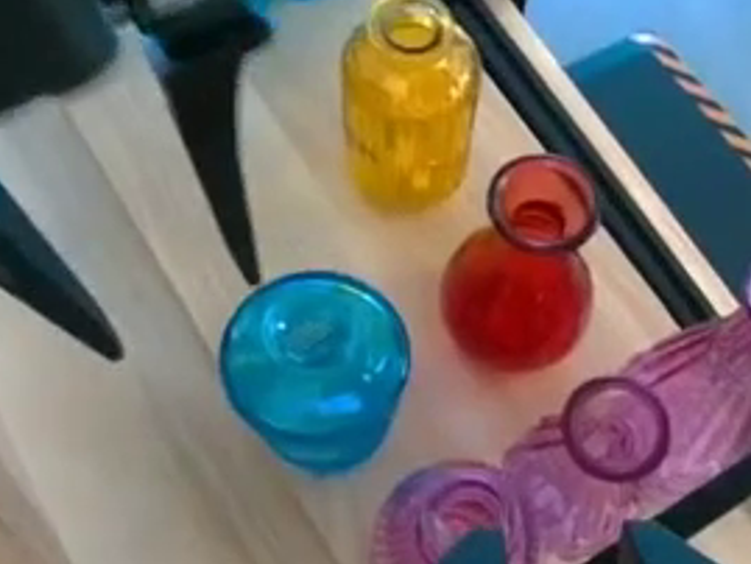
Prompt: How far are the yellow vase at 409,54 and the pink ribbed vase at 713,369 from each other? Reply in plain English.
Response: ~7.0 inches

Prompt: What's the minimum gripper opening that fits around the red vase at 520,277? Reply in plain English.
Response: Probably around 2.3 inches.

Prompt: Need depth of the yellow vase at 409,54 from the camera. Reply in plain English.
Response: The camera is 14.6 inches from the yellow vase at 409,54.

